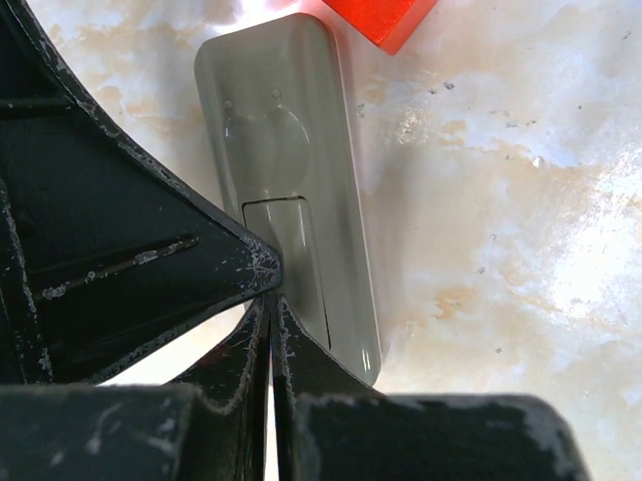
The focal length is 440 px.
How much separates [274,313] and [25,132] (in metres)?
0.075

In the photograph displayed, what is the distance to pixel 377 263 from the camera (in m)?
0.161

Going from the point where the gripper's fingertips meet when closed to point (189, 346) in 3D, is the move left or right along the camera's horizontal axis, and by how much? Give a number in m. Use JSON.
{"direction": "left", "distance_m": 0.045}

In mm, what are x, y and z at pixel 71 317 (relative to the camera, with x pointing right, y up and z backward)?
(-56, -17, -93)

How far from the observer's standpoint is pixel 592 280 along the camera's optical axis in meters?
0.142

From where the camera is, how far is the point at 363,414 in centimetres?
3.3

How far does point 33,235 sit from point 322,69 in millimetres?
94

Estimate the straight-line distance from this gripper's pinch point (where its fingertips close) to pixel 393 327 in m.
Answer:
0.049

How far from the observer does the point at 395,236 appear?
0.156m

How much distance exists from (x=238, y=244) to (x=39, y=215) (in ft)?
0.182

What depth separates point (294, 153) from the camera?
13.7cm

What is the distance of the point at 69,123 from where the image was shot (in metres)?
0.092

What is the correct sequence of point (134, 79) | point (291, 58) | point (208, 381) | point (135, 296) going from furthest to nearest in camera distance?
point (134, 79)
point (291, 58)
point (135, 296)
point (208, 381)

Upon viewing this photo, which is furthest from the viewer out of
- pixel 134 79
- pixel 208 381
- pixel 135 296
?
pixel 134 79

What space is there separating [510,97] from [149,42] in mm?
131

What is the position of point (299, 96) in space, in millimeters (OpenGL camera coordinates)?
(-7, 44, -133)

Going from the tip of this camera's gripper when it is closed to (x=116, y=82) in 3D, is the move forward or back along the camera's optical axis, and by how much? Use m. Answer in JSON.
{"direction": "forward", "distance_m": 0.024}

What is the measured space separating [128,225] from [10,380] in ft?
0.139

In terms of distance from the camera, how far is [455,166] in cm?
14.4

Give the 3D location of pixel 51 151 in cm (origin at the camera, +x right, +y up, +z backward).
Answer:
(-5.9, 2.0, -9.0)

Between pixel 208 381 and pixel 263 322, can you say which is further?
pixel 263 322

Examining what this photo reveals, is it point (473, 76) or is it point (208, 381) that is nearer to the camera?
point (208, 381)

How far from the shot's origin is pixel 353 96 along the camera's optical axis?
0.484 ft

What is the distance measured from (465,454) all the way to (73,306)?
90 mm

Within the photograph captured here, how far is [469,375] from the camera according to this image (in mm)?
162

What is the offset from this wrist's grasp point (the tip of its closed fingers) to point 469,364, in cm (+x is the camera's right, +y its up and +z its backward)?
(7.1, -2.3, -1.3)
